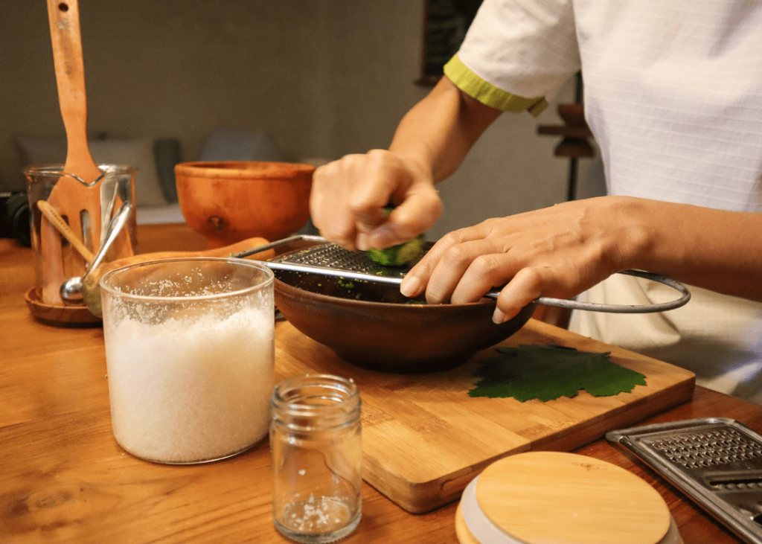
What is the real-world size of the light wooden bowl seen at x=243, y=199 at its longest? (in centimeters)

15.0cm

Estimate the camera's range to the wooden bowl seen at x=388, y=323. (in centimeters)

59.5cm

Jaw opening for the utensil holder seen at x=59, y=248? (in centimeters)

9.7cm

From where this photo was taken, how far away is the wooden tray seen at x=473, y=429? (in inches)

22.3in

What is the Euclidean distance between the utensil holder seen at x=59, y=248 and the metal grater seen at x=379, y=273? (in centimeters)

29.8cm

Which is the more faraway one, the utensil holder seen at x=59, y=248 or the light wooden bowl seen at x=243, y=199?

the light wooden bowl

